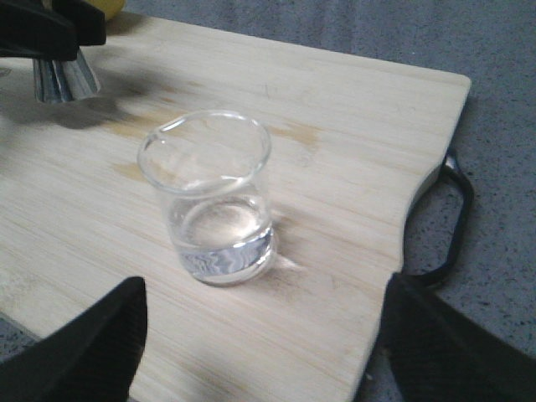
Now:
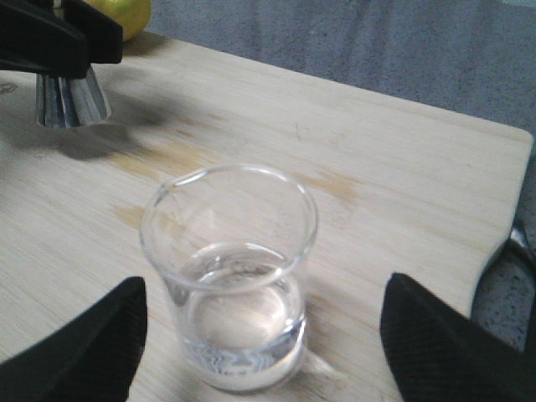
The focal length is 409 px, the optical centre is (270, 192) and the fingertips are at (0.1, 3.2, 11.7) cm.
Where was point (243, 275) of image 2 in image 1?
[223, 204]
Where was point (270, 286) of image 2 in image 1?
[245, 209]
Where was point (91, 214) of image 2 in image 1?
[93, 171]
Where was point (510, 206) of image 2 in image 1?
[446, 138]
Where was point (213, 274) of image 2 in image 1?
[200, 205]
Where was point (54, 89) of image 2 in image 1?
[49, 70]
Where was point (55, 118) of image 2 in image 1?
[53, 95]
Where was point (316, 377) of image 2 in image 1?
[283, 271]
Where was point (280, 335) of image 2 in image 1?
[251, 239]
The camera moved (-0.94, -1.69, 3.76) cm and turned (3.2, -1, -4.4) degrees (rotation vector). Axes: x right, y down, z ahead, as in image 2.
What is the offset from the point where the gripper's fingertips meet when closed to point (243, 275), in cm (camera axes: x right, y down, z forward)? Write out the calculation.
In image 1: (223, 204)
Lens distortion: small
Corrected for the turn = (223, 204) rotated by (-3.2, 1, 4.4) degrees = (228, 223)
Shift in y = 223 - 275 = -52 px
Pixels from centre = 223 - 192 = 31 px
Depth = (focal length * move down - pixels from centre * move ahead) / shift = (409 * (-1.69) - 31 * 3.76) / (-52) = (-691.21 - 116.56) / (-52) = -807.77 / (-52) = 15.5 cm
Right of the camera = (x - centre x) * depth / focal length = (243 - 270) * 15.5 / 409 = -1.0 cm
Down from the camera = (y - centre y) * depth / focal length = (275 - 192) * 15.5 / 409 = 3.1 cm
Offset = (right, down, depth) - fingertips = (-1.0, 3.1, 15.5) - (0.1, 3.2, 11.7) = (-1.1, -0.1, 3.8) cm
If I closed now, would that point be between the fingertips? no
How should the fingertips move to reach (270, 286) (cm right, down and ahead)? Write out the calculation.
In image 1: (245, 209)
Lens distortion: small
Corrected for the turn = (245, 209) rotated by (-3.2, 1, 4.4) degrees = (250, 230)
Shift in y = 230 - 286 = -56 px
Pixels from centre = 230 - 192 = 38 px
Depth = (focal length * move down - pixels from centre * move ahead) / shift = (409 * (-1.69) - 38 * 3.76) / (-56) = (-691.21 - 142.88) / (-56) = -834.09 / (-56) = 14.9 cm
Right of the camera = (x - centre x) * depth / focal length = (270 - 270) * 14.9 / 409 = 0.0 cm
Down from the camera = (y - centre y) * depth / focal length = (286 - 192) * 14.9 / 409 = 3.4 cm
Offset = (right, down, depth) - fingertips = (0.0, 3.4, 14.9) - (0.1, 3.2, 11.7) = (-0.1, 0.2, 3.2) cm
If I closed now, would that point be between the fingertips? no
